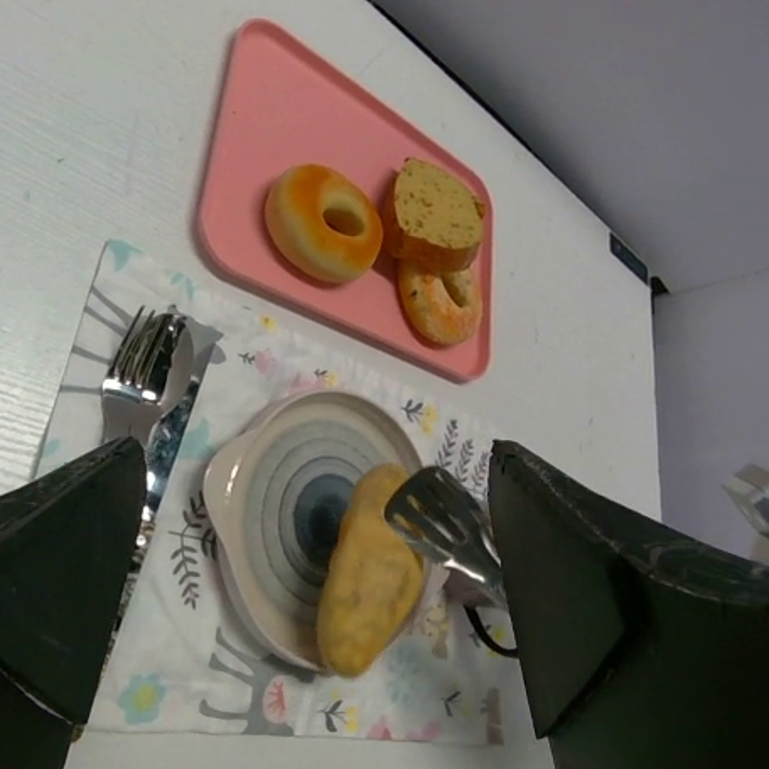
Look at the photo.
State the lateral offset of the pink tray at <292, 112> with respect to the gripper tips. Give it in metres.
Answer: From here, 0.034 m to the left.
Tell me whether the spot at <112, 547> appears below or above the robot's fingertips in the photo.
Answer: The spot at <112, 547> appears below the robot's fingertips in the photo.
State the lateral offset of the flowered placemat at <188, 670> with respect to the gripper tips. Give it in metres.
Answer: From here, 0.080 m to the left.
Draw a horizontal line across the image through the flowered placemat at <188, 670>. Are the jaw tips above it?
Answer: Yes.
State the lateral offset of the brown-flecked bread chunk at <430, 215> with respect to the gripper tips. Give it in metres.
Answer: From here, 0.078 m to the right.
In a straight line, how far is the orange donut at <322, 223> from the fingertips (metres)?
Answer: roughly 0.344 m
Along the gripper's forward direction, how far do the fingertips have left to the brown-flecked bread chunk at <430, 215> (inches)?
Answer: Still 14.4 in.
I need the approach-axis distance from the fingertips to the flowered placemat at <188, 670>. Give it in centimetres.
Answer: 2.8 cm.
